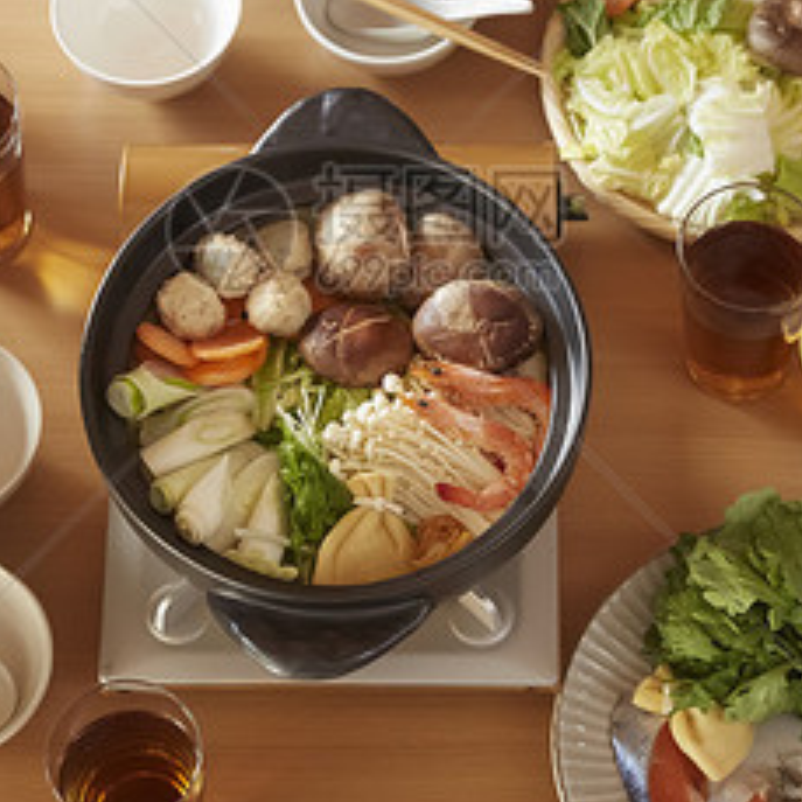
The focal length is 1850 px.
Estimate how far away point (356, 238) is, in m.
1.48
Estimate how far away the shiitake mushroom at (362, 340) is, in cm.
147.3
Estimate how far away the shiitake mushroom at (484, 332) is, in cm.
143.7
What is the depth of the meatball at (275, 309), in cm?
148.6
